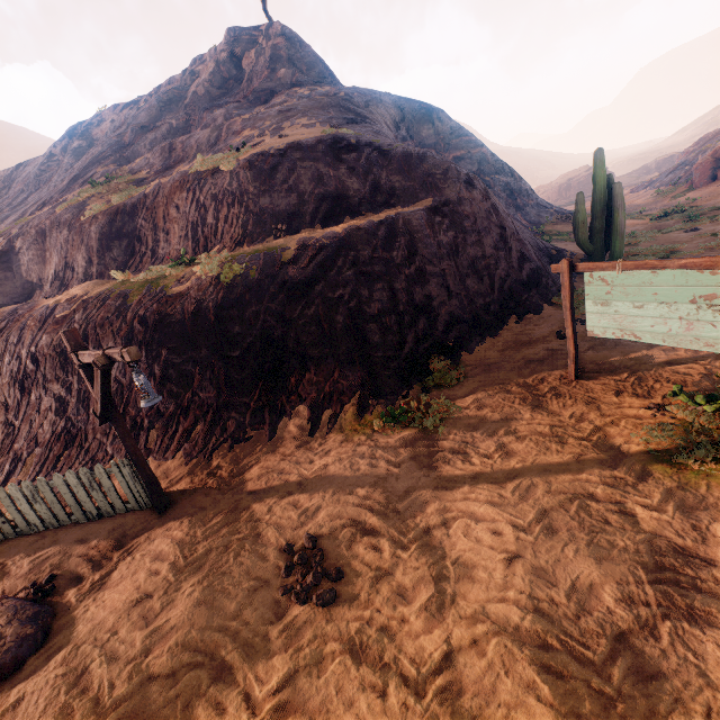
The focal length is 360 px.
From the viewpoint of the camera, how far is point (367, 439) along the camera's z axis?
6297 millimetres

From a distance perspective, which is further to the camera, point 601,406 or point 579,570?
point 601,406

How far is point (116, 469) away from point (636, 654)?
6674 mm

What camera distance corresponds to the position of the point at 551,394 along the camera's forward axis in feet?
21.4

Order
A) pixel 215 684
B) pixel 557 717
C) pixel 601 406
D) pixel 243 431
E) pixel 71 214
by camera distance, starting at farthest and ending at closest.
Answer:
pixel 71 214 → pixel 243 431 → pixel 601 406 → pixel 215 684 → pixel 557 717

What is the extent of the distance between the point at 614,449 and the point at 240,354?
691 centimetres

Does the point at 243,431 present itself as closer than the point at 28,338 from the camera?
Yes

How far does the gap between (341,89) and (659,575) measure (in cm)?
2810

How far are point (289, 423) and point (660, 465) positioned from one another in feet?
18.8

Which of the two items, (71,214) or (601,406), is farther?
(71,214)

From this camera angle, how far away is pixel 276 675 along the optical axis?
128 inches

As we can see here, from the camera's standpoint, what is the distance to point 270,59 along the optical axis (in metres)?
27.5

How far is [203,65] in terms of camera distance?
31.0m

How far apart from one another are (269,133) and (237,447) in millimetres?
16109

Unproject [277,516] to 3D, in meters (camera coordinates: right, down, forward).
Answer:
(-1.13, 2.15, 4.94)

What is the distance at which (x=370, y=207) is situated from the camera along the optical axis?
1141cm

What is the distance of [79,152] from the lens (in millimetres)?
34594

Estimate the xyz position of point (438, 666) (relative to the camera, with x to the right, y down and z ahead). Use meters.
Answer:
(0.66, 2.58, 3.03)

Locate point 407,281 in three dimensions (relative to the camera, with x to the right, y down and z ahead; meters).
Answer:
(1.23, -2.01, 9.27)

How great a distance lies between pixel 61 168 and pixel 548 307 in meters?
45.0

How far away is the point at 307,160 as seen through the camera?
1201cm

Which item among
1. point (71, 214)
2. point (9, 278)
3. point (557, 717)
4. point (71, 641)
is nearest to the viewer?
point (557, 717)

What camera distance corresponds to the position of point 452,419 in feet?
21.3
